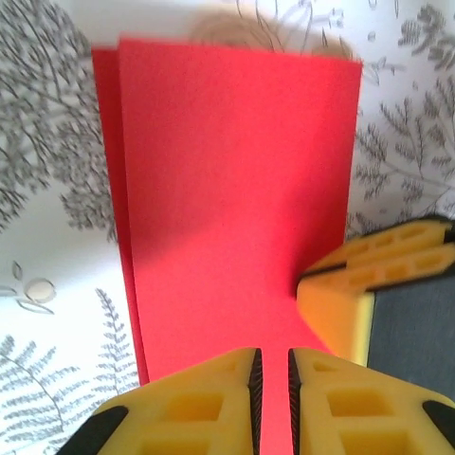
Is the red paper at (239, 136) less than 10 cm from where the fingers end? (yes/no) Yes
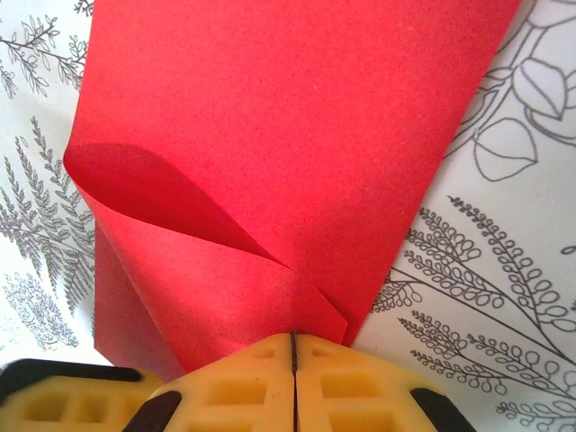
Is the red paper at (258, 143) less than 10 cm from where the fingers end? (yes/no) Yes
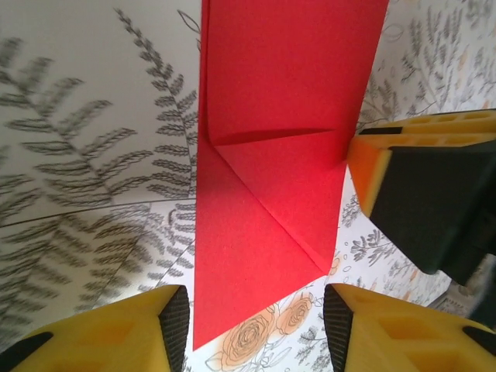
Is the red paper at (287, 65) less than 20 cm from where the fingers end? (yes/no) Yes
